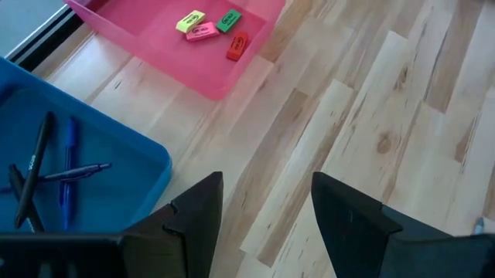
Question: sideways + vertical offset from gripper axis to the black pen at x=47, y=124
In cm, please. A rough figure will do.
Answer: Left 27 cm; down 3 cm.

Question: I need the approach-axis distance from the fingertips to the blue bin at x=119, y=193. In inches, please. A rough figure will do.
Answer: About 7 in.

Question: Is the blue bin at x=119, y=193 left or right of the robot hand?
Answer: Left.

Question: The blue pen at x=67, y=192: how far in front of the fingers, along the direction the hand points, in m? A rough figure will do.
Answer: About 0.16 m.

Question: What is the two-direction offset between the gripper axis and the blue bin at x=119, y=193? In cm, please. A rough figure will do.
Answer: Left 17 cm; down 11 cm.

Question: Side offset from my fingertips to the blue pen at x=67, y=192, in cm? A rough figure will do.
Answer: Left 23 cm.

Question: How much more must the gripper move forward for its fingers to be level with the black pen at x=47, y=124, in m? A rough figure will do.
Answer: About 0.20 m.

